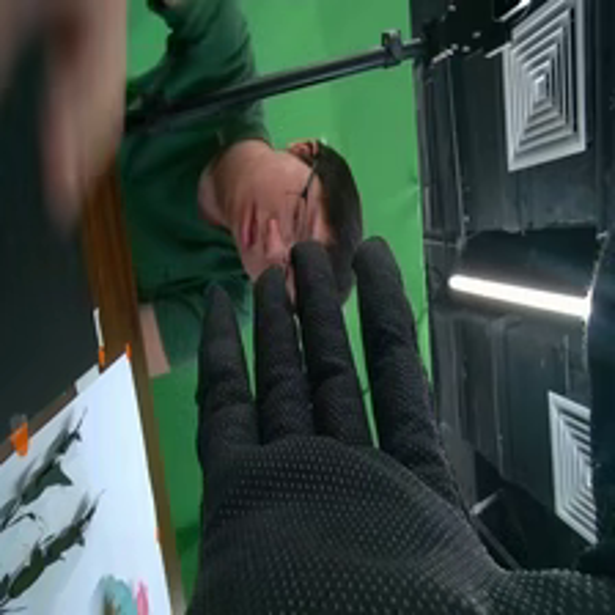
Of point (x=503, y=523) and point (x=523, y=432), the one with the larger depth is point (x=503, y=523).
Point (x=520, y=459) appears at a camera distance of 9.4 feet.
Point (x=544, y=476) is farther from the camera than point (x=572, y=91) by 2.5 feet.
The distance from the camera to point (x=295, y=119) is 4.5 feet.
Point (x=599, y=141) is at a depth of 6.2 feet.
